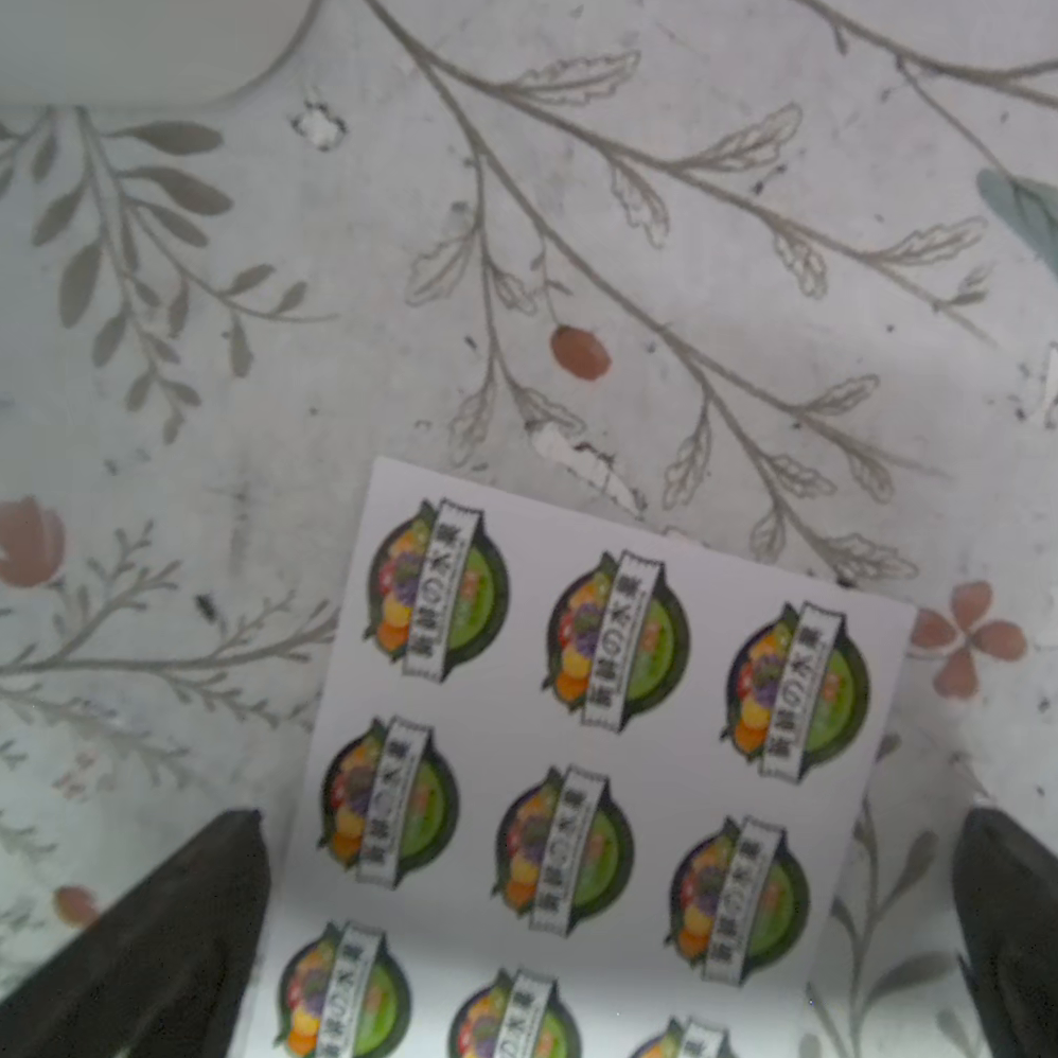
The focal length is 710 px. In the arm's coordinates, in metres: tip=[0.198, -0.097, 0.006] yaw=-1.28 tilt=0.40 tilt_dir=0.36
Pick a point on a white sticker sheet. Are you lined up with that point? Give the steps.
White sticker sheet: pixel (602, 718)
Where the gripper would land: (628, 842)
Offset right in the image ≈ -0.003 m
Offset up in the image ≈ 0.017 m
Image right, in the arm's axes = (cos(yaw), sin(yaw)) = (cos(-1.28), sin(-1.28)) = (0.287, -0.958)
Image up, in the arm's axes = (-sin(yaw), cos(yaw)) = (0.958, 0.287)
Move = offset right × image right + offset up × image up = -0.003 × (0.287, -0.958) + 0.017 × (0.958, 0.287) = (0.015, 0.008) m
Target = tip + move = (0.198, -0.097) + (0.015, 0.008) = (0.213, -0.089) m
Distance to move = √(0.015² + 0.008²) = 0.017 m
Lined up (within 0.02 m)? 0.017 < 0.02, so yes
